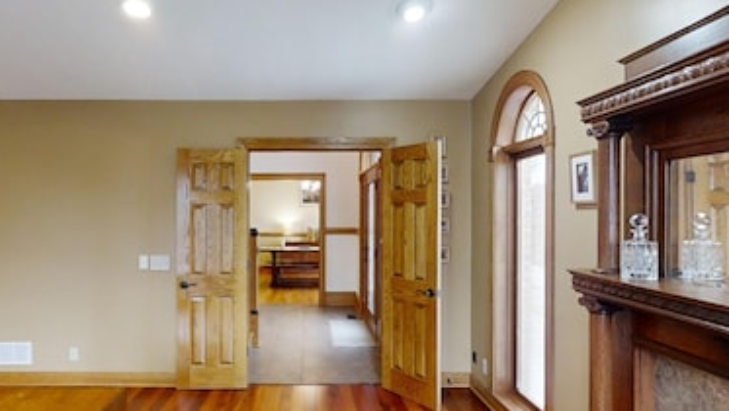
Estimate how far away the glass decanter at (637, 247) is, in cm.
180.6
